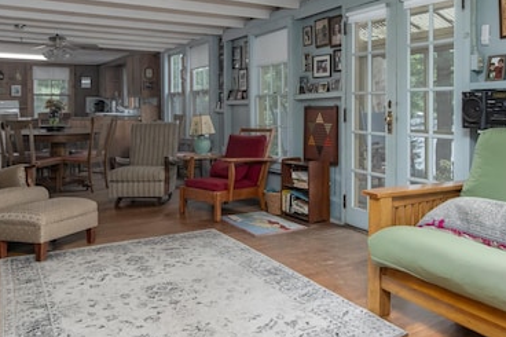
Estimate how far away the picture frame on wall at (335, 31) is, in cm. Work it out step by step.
Edge pixels: (335, 15), (336, 47)
True size ≈ 32.4 cm
Size in the image = √((336 - 335)² + (47 - 15)²) = 32 px
Focal length ≈ 470 px
Distance = focal length · true size / size in the image = 470 · 32.4 / 32 = 475.9 cm
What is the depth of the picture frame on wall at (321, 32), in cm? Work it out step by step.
Edge pixels: (321, 18), (322, 47)
True size ≈ 30.8 cm
Size in the image = √((322 - 321)² + (47 - 18)²) = 29 px
Distance = focal length · true size / size in the image = 470 · 30.8 / 29 = 499.2 cm
